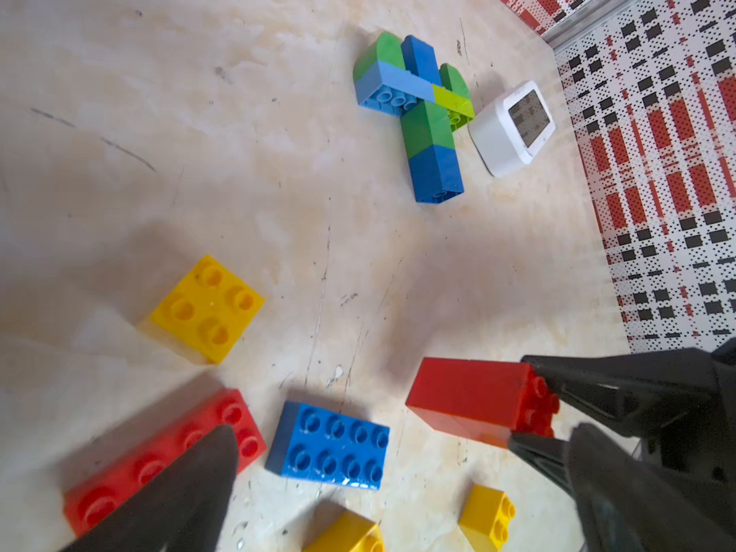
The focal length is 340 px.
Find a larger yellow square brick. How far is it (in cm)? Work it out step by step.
Pixel: (207, 310)
Endpoints: (176, 286), (240, 335)
Apparent size = sqrt((240 - 176)^2 + (335 - 286)^2) = 81 px
Actual size ≈ 3.1 cm
Distance = focal length * actual size / apparent size = 340 * 3.1 / 81 = 13.0 cm
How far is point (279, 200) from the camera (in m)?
0.217
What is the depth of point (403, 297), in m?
0.271
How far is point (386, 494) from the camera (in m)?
0.222
